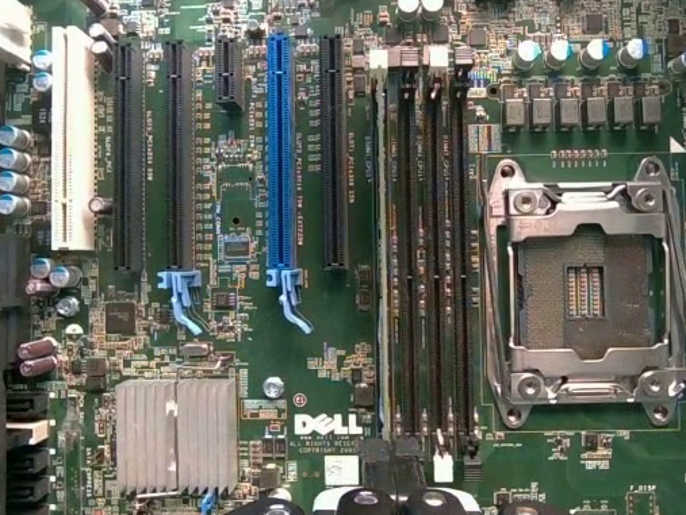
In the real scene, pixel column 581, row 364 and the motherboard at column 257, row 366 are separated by 12 cm, point to point.
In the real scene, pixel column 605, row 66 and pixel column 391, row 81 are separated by 8 cm, point to point.
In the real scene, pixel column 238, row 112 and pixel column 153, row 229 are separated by 6 cm, point to point.
